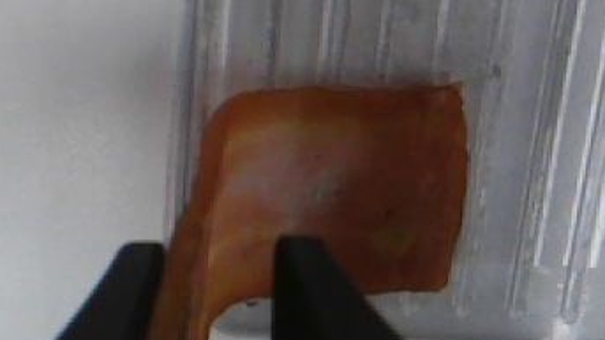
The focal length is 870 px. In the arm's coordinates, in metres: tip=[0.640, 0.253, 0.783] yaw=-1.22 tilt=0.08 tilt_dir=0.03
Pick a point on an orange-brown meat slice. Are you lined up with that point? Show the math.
Orange-brown meat slice: pixel (334, 182)
Going straight down, the gripper lands at: (204, 170)
Offset right in the image ≈ 0.026 m
Offset up in the image ≈ -0.003 m
Image right, in the arm's axes = (cos(yaw), sin(yaw)) = (cos(-1.22), sin(-1.22)) = (0.344, -0.939)
Image up, in the arm's axes = (-sin(yaw), cos(yaw)) = (0.939, 0.344)
Move = offset right × image right + offset up × image up = 0.026 × (0.344, -0.939) + (-0.003) × (0.939, 0.344) = (0.006, -0.025) m
New position = tip + move = (0.640, 0.253) + (0.006, -0.025) = (0.646, 0.228) m
Distance to move = √(0.006² + (-0.025)²) = 0.026 m
Lined up (within 0.02 m)? 0.026 ≥ 0.02, so no
